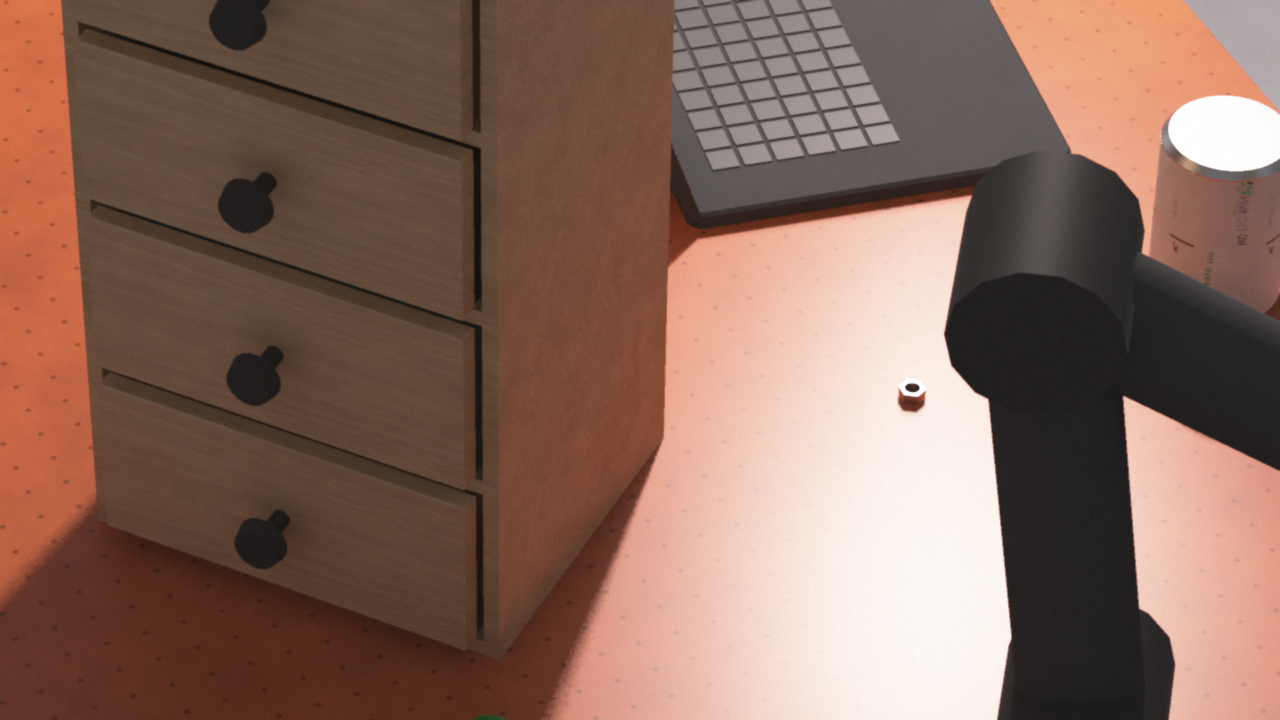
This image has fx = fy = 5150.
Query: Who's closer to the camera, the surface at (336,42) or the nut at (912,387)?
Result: surface at (336,42)
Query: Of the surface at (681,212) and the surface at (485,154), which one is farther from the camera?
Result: surface at (681,212)
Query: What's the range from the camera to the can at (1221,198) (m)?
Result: 2.78
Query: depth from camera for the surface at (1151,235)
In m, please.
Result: 2.84
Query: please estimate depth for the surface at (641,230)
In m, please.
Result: 2.63
